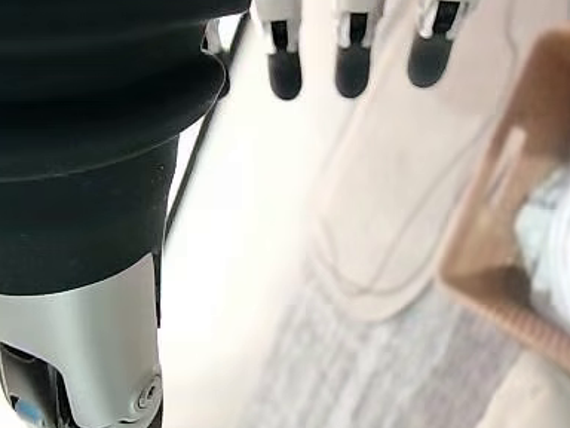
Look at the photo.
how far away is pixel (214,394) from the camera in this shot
1359 mm

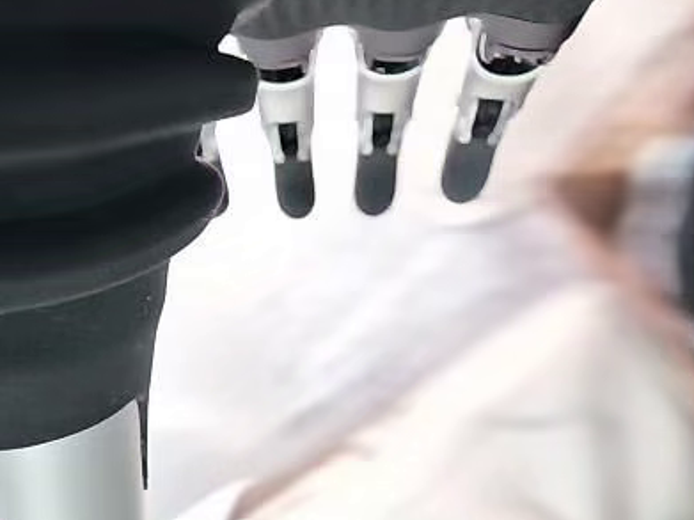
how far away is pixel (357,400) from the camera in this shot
1030 mm

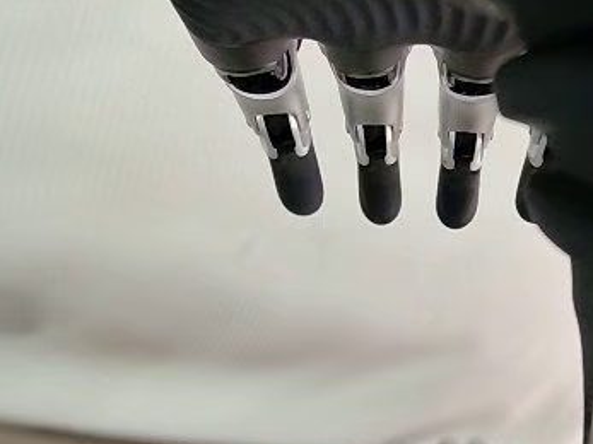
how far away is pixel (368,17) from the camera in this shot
78 mm

